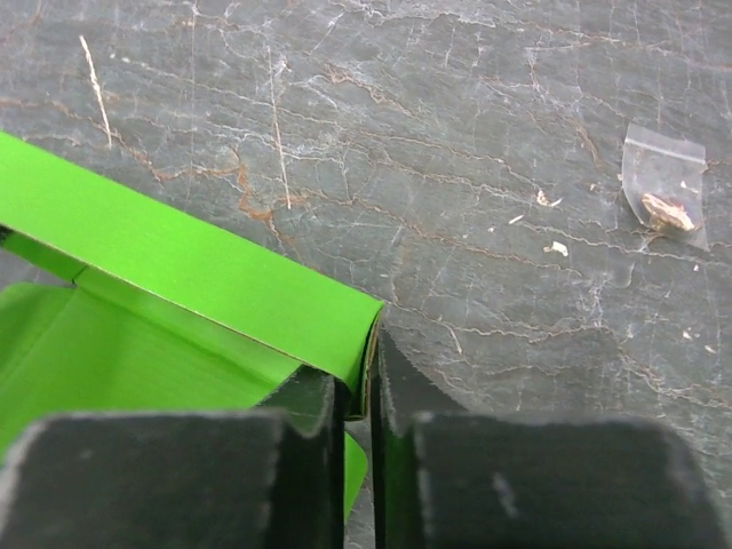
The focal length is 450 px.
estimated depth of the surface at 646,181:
21.3 cm
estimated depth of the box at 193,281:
10.2 cm
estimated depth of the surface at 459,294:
19.1 cm
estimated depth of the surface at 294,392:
8.8 cm
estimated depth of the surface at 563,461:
3.2 cm
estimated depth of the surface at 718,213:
21.1 cm
